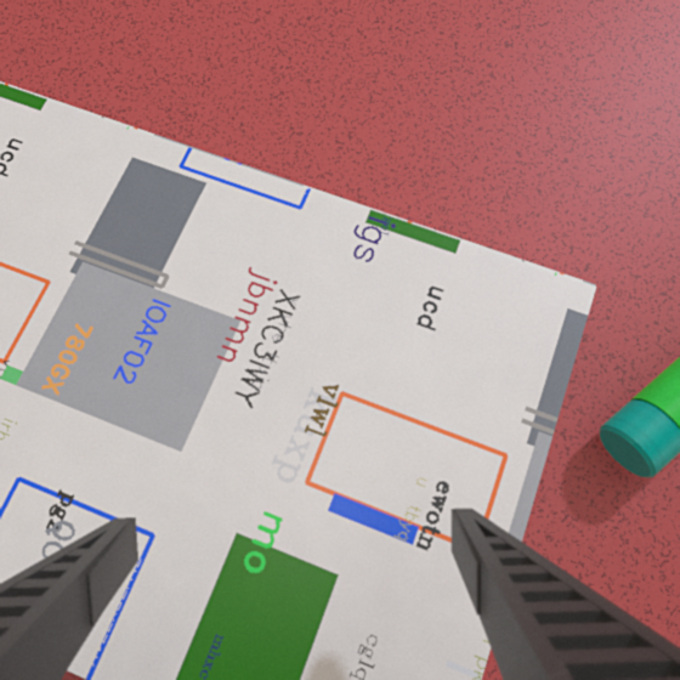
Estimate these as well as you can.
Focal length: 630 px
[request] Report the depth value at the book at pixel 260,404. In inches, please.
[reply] Depth: 7 in.
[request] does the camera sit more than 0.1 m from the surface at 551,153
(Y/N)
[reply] Y
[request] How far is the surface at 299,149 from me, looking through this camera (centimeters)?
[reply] It's roughly 22 cm from the lens.
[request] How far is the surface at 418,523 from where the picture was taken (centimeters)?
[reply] 16 cm.
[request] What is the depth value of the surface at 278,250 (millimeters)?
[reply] 180 mm or so.
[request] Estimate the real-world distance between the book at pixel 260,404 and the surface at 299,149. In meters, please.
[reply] It's about 0.10 m.
